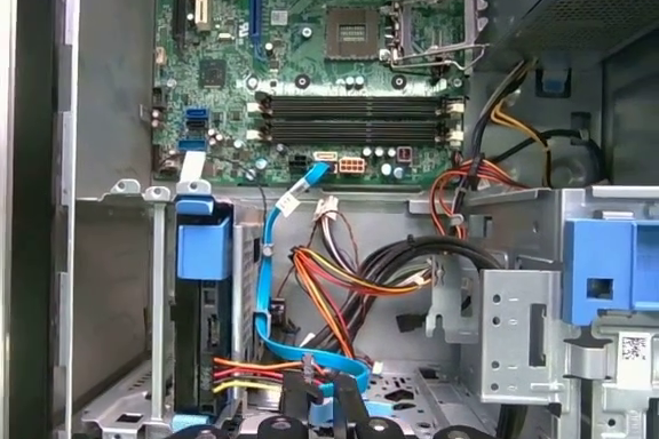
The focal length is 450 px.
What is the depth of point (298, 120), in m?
0.353
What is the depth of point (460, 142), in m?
0.346
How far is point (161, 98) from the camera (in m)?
0.358
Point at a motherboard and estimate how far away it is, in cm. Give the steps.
Pixel: (307, 50)
Endpoints: (156, 63), (471, 63)
Size in the image = 471 − 156 = 315 px
Real size ≈ 24.3 cm
Distance = focal length × real size / size in the image = 450 × 24.3 / 315 = 34.7 cm
